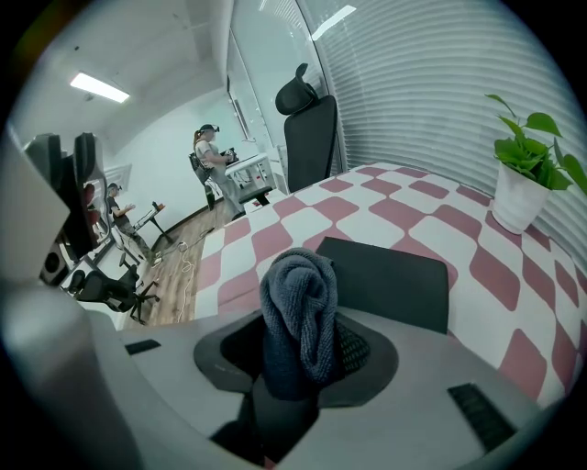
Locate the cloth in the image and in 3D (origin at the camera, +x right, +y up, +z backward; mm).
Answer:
(299, 303), at (3, -40, -76)

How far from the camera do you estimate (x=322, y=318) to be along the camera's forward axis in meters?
0.076

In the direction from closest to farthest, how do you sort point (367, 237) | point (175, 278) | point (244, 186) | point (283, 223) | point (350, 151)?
point (367, 237)
point (283, 223)
point (350, 151)
point (175, 278)
point (244, 186)

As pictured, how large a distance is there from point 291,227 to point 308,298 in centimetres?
18.1

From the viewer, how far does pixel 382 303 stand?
0.336ft

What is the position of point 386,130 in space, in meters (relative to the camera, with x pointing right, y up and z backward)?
(0.314, 0.355, -0.353)

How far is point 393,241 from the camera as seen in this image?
0.160 m

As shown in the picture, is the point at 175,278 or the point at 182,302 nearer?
the point at 182,302

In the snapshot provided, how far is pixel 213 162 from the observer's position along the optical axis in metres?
1.551

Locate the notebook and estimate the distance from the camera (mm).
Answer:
(391, 280), 114 mm

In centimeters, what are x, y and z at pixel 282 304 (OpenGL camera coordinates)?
(-0.7, -4.2, -7.9)

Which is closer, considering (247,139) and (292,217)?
(292,217)

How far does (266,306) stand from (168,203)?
4338 millimetres

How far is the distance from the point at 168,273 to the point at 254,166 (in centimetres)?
204.1

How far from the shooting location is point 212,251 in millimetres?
260

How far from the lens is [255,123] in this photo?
1531mm

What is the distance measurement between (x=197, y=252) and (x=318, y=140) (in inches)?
84.79

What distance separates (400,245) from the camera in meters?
0.152

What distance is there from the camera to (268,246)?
22.5 cm
